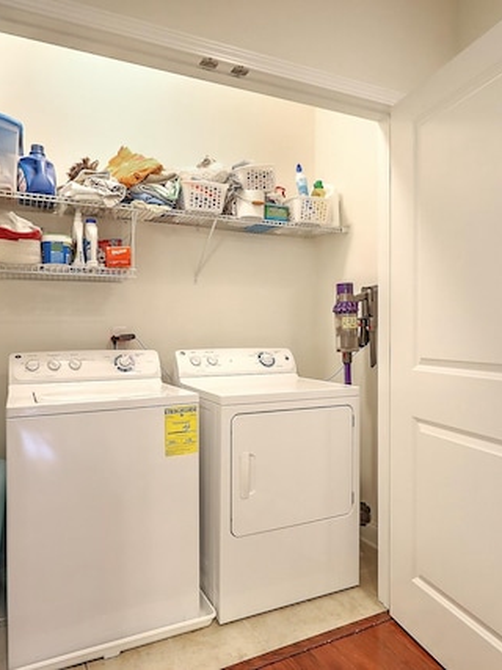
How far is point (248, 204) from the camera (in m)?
2.131
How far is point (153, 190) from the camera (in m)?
1.920
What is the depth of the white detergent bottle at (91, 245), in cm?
184.9
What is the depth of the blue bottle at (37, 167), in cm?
173.2
